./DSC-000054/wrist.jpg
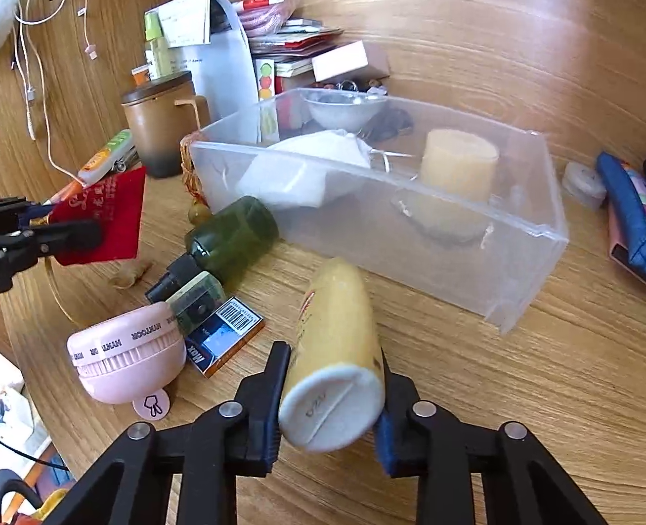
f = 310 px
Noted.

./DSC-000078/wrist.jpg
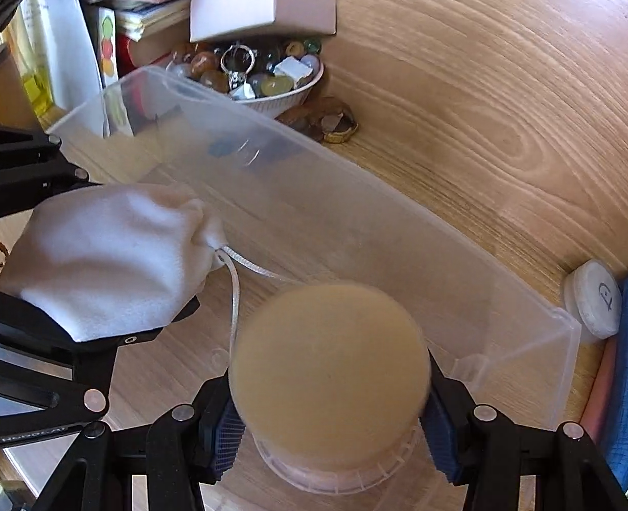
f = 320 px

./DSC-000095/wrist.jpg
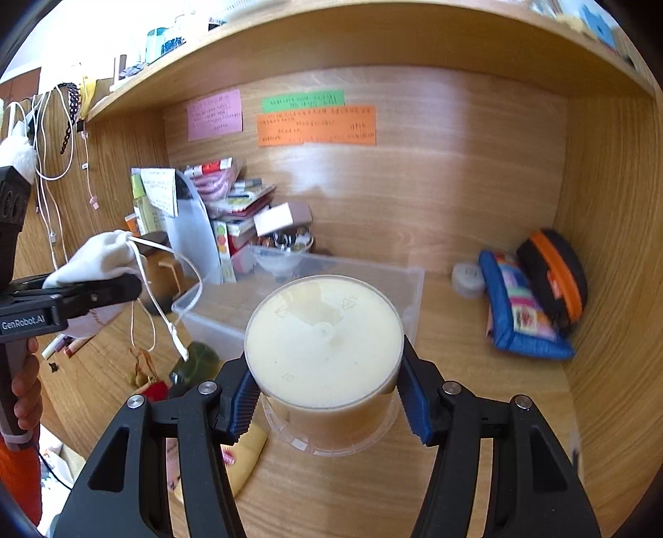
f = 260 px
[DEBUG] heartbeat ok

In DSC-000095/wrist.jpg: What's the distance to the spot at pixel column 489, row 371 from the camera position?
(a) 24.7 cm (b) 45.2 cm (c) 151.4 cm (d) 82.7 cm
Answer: (a)
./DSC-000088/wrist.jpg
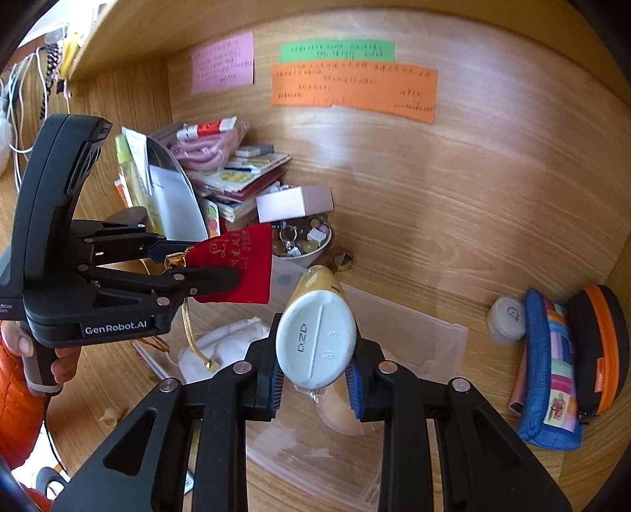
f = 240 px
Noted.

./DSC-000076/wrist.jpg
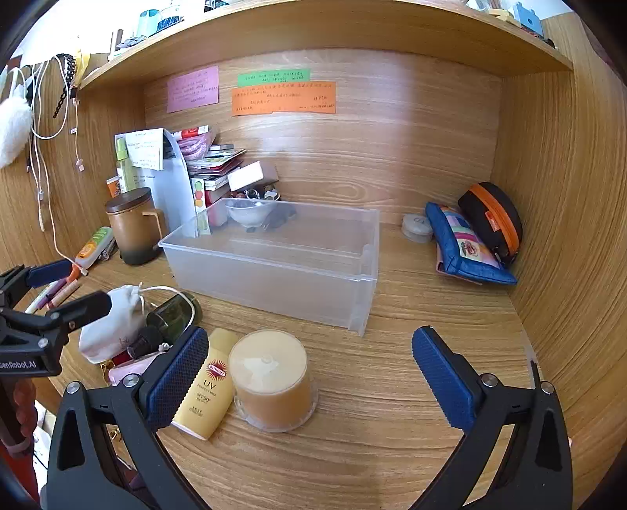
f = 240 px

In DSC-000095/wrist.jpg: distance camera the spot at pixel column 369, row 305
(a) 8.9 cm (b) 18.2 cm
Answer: (a)
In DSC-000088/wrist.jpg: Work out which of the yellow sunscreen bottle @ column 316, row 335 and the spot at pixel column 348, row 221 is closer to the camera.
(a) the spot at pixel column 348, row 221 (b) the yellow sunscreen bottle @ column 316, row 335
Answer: (b)
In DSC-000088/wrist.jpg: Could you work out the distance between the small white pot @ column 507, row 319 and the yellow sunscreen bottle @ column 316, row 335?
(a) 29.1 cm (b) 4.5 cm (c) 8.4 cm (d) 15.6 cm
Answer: (a)
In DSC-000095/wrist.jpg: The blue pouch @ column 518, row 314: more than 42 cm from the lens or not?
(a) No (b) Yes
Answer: (a)
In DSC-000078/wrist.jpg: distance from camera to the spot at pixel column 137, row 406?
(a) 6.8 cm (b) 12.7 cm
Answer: (b)
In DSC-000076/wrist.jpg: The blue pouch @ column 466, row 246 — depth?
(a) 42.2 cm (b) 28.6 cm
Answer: (b)
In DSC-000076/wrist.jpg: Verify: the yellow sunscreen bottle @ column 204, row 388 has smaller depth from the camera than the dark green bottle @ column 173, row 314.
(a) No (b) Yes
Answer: (b)
